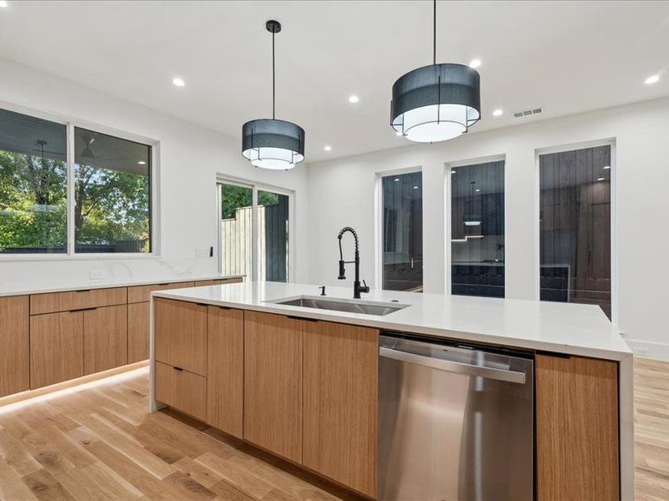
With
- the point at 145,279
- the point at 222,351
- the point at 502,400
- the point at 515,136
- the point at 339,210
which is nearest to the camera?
the point at 502,400

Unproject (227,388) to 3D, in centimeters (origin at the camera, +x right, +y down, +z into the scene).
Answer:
(-66, 86, 214)

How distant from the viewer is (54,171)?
346cm

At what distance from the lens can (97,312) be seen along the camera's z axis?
324 centimetres

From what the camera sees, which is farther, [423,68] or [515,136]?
[515,136]

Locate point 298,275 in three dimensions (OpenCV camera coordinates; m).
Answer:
(-0.67, 0.48, 6.52)

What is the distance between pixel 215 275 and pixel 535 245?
4.27m

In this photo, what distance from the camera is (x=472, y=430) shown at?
132 centimetres

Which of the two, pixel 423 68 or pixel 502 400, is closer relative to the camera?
pixel 502 400

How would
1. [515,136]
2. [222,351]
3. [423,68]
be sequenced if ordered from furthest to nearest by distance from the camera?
[515,136], [222,351], [423,68]

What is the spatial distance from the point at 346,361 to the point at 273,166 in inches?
68.9

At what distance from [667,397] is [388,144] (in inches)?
173

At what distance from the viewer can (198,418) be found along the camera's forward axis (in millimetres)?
2314

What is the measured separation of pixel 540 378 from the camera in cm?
121

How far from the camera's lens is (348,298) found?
2.29 metres

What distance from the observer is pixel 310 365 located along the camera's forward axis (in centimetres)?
178

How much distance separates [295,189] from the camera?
6443 mm

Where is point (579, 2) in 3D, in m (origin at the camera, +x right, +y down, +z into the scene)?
(1.68, -1.71, 2.35)

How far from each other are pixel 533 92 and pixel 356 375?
367 centimetres

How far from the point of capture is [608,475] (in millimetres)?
1103

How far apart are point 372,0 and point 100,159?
3.28 m

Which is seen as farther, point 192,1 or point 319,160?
point 319,160

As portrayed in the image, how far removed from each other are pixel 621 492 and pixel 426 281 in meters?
4.26
